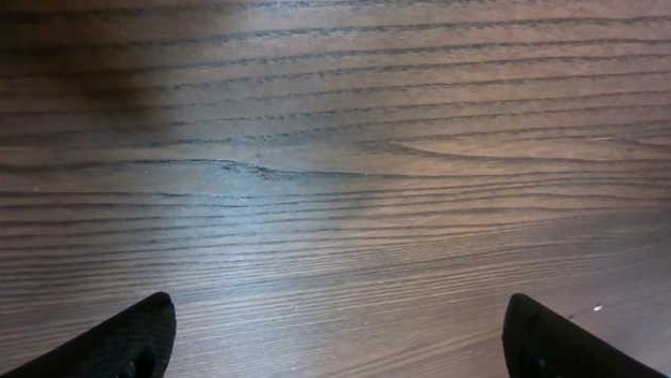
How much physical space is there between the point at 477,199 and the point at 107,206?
161mm

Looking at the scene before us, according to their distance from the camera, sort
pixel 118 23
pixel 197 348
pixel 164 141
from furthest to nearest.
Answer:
pixel 197 348 > pixel 164 141 > pixel 118 23

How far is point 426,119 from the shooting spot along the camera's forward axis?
5.45 inches

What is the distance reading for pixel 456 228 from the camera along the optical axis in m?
0.18

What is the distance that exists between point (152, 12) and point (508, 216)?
0.607 feet

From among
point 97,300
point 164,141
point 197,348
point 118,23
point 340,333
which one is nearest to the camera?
point 118,23

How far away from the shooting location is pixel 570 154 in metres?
0.17

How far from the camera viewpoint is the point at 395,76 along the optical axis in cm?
12.4

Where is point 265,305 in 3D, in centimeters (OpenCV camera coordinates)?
(-3.6, 5.9, 17.7)

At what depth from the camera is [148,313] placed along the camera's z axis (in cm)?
8.3

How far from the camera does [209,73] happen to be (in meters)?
0.11

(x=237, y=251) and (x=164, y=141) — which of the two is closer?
(x=164, y=141)

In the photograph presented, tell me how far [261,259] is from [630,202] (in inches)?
9.02

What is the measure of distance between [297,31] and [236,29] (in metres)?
0.02

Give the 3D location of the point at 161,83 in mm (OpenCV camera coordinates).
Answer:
(-52, -32, 104)

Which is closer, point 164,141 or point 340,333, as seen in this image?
point 164,141

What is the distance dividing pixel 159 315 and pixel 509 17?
14.5 centimetres

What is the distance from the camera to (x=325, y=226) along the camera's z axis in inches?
6.16

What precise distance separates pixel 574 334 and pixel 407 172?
0.297ft

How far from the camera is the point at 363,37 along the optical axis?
0.11 metres

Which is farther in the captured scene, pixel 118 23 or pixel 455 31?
pixel 455 31

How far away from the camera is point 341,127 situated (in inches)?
5.11

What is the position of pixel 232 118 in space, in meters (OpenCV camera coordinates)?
(-0.034, -0.023, 0.116)
